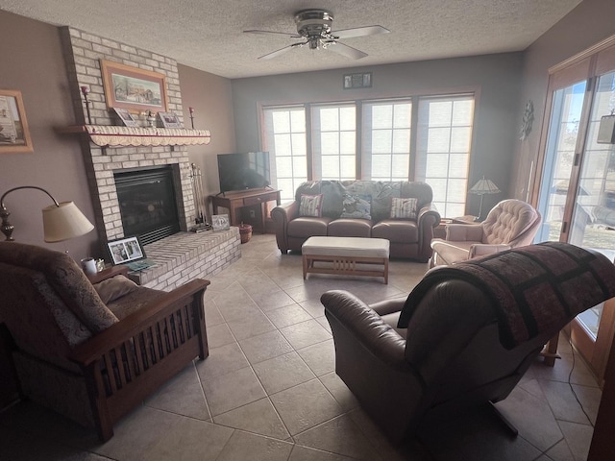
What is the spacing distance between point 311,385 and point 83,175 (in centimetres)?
282

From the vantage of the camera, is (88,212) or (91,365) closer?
(91,365)

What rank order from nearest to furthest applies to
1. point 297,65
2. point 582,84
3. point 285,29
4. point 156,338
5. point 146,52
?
1. point 156,338
2. point 582,84
3. point 285,29
4. point 146,52
5. point 297,65

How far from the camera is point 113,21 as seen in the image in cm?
283

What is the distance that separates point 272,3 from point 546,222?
3137 millimetres

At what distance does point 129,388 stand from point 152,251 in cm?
207

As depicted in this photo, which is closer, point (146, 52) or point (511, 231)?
point (511, 231)

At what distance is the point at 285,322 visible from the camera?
2902 mm

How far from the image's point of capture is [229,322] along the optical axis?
9.61ft

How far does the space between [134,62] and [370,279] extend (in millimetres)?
3416

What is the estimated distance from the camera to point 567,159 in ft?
9.52

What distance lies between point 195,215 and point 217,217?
34 centimetres

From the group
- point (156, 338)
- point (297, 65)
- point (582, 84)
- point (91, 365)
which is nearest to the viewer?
point (91, 365)

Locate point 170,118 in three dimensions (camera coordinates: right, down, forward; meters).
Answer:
(-1.59, -1.30, 4.00)

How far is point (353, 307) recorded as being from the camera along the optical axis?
5.83 feet

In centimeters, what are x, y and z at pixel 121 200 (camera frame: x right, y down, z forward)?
(-197, -32, 364)

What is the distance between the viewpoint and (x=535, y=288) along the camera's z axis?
1053mm

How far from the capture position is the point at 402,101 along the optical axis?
16.2ft

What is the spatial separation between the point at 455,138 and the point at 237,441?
460cm

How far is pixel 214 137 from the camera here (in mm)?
5227

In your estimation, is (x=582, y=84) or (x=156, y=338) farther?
(x=582, y=84)

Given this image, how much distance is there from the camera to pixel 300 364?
2.34 meters

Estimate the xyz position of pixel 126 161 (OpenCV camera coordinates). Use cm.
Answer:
(-188, -71, 357)
